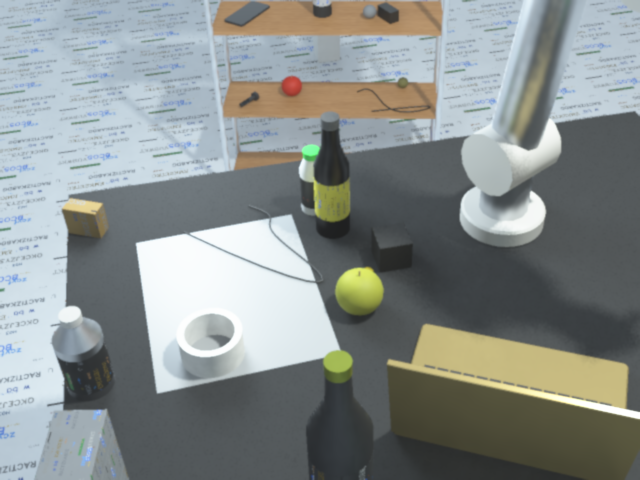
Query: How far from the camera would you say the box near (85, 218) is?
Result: 5 feet.
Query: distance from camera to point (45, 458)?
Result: 3 feet.
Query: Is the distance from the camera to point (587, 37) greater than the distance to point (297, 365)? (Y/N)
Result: Y.
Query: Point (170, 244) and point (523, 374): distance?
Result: 2 feet.
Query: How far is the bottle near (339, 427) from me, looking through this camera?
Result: 3 feet.
